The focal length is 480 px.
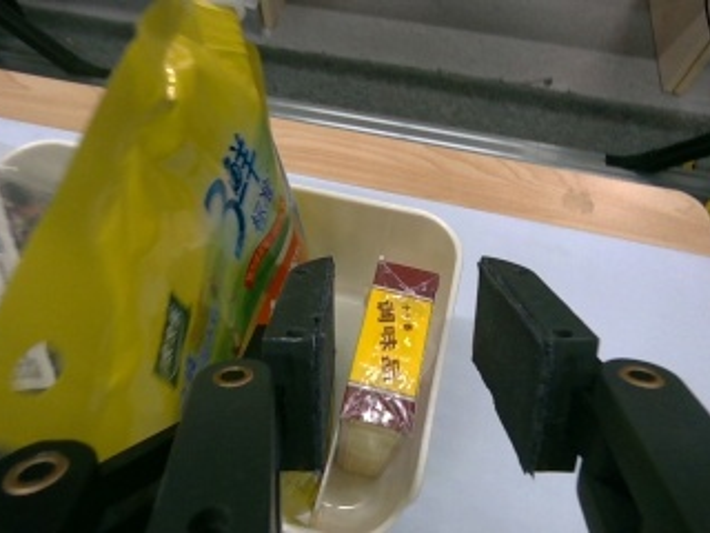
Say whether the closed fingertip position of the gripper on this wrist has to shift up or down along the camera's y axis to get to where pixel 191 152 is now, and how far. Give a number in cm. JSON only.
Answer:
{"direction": "up", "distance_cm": 3.3}

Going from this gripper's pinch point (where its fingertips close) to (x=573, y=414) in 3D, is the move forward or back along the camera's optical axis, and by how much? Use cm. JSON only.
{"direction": "back", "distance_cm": 3.8}

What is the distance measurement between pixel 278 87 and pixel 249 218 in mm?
1242

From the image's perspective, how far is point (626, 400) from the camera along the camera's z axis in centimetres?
6.3

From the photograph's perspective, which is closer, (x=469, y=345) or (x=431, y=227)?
(x=431, y=227)

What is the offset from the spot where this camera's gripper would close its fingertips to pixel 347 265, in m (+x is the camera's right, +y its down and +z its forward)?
(-0.015, -0.007, 0.156)

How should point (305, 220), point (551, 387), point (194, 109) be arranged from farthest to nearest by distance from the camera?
point (305, 220)
point (194, 109)
point (551, 387)

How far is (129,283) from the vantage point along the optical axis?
0.089m

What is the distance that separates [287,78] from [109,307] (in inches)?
52.09

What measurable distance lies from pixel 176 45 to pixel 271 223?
5.7cm

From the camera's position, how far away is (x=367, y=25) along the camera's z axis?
1.403 metres

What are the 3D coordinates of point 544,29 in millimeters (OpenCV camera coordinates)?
(559, -696, 1397)

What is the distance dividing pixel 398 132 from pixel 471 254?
3.041 ft

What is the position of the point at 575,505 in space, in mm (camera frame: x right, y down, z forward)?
(115, 124, 247)

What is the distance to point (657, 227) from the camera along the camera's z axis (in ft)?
1.174

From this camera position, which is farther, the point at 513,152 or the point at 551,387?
the point at 513,152

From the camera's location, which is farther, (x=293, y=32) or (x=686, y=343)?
(x=293, y=32)

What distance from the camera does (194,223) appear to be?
0.111m

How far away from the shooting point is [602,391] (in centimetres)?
6.7

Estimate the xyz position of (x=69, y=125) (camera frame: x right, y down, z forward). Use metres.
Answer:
(-0.237, -0.117, 0.403)

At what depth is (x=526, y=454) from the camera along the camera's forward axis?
7.9 cm

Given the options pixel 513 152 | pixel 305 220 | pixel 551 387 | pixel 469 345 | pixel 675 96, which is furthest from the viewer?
pixel 675 96

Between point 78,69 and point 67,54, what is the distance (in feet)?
0.138

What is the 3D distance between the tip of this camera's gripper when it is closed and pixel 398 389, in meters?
0.052

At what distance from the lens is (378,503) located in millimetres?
235

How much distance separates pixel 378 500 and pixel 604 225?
0.854 ft

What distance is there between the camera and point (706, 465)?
5.1 centimetres
